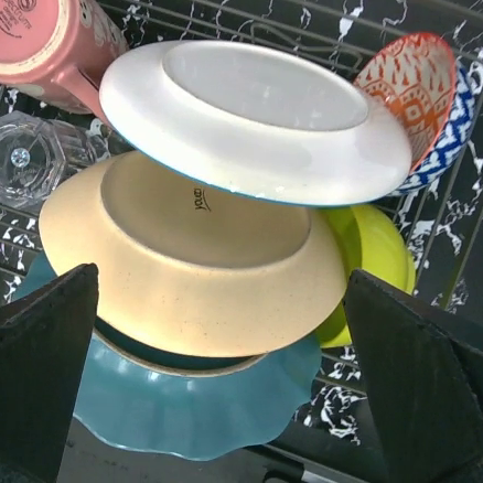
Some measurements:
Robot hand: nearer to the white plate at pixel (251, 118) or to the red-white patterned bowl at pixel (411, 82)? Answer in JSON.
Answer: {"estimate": "white plate"}
